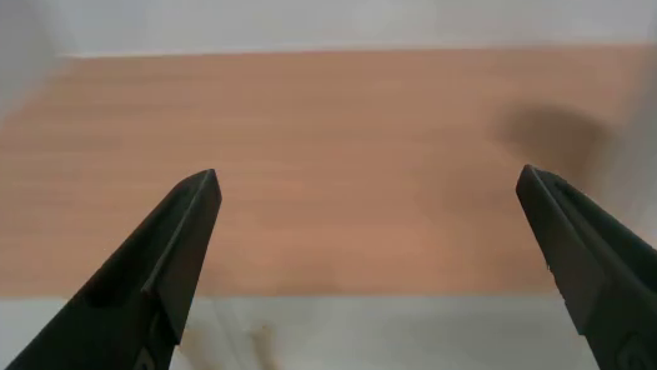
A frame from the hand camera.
Say how far the spot at pixel column 146, row 103 is from the spot at pixel column 344, row 354. (Unit: inches) No need to be exact. Answer in a sentence. The straight-line distance between the spot at pixel column 146, row 103 and the spot at pixel column 344, row 354 is 19 in.
Say how far the spot at pixel column 80, row 211 is from the spot at pixel column 136, row 1. (Unit: inches) No need to be exact. Answer in a sentence. The straight-line distance between the spot at pixel column 80, row 211 and the spot at pixel column 136, row 1 is 20 in.
Say how far the spot at pixel column 555, row 140 is from the spot at pixel column 241, row 178. (Unit: inches) No need to be exact. Answer in a sentence. The straight-line distance between the spot at pixel column 555, row 140 and the spot at pixel column 241, row 178 is 16 in.
Which one's further back, the spot at pixel column 555, row 140 or the spot at pixel column 146, row 103? Answer in a sentence. Of the spot at pixel column 555, row 140 and the spot at pixel column 146, row 103, the one sitting further away is the spot at pixel column 146, row 103.
Give me the range from the camera to the spot at pixel column 80, row 211. (Unit: inches) No need to be exact. Answer in a sentence. The camera's distance to the spot at pixel column 80, row 211 comes out to 18 in.
Where along the depth axis is the spot at pixel column 301, row 353, counting from the camera? (Unit: inches) No need to be exact. Answer in a sentence. The range from the camera to the spot at pixel column 301, row 353 is 19 in.
Is it the spot at pixel column 136, row 1 or the spot at pixel column 241, row 178 that's farther from the camera? Answer in a sentence. Comparing how far the spot at pixel column 136, row 1 and the spot at pixel column 241, row 178 are from the camera, the farther is the spot at pixel column 136, row 1.
Less than 40 in between the lens and the spot at pixel column 344, row 354? (Y/N) Y
